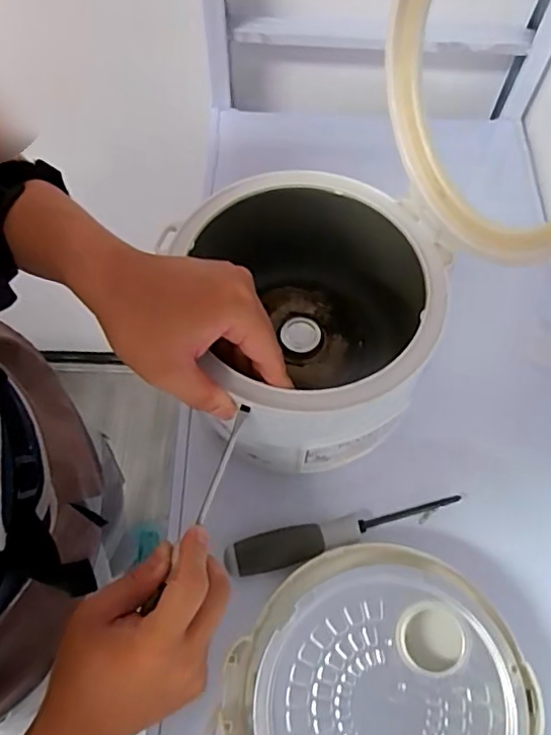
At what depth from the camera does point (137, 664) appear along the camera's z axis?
1.086 ft

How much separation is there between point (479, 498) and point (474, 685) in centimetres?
16.3

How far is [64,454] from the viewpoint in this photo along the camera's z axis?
0.544 m

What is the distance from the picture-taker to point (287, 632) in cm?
41.6

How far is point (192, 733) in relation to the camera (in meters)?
0.493

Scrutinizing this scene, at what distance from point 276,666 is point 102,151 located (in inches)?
28.00

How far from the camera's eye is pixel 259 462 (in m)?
0.486

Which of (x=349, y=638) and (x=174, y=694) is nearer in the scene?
(x=174, y=694)

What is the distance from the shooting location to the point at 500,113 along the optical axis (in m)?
0.737

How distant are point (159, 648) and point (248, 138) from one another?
0.639m

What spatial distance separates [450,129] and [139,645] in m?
0.738

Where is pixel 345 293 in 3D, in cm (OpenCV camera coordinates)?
(6.8, -7.1, 53.8)

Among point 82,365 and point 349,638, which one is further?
point 82,365

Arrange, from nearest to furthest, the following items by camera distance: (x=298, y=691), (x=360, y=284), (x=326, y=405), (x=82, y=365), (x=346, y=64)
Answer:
(x=326, y=405), (x=298, y=691), (x=360, y=284), (x=346, y=64), (x=82, y=365)

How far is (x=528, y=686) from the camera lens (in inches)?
16.06

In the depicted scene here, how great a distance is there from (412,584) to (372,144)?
54.2 cm

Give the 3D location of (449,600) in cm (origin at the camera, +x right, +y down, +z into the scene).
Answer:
(12.8, 17.0, 41.8)

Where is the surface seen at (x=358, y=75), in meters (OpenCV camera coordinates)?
(0.110, -0.386, 0.743)

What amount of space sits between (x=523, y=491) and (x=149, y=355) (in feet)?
1.238

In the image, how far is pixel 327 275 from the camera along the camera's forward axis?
536mm

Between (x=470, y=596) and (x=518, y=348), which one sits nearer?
(x=470, y=596)

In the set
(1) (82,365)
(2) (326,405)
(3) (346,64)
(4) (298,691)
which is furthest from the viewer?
(1) (82,365)

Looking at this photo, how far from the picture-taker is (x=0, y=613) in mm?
473
